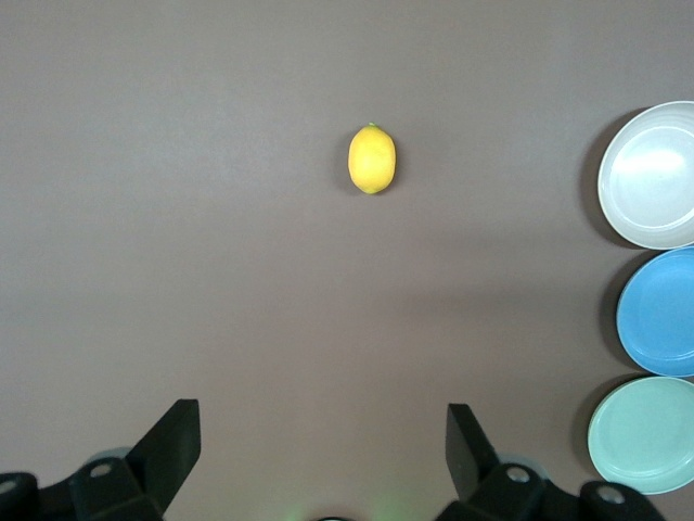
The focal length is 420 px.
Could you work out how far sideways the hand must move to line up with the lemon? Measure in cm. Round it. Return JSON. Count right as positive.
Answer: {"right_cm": 4}
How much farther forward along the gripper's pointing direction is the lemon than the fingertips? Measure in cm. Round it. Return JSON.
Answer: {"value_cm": 39}
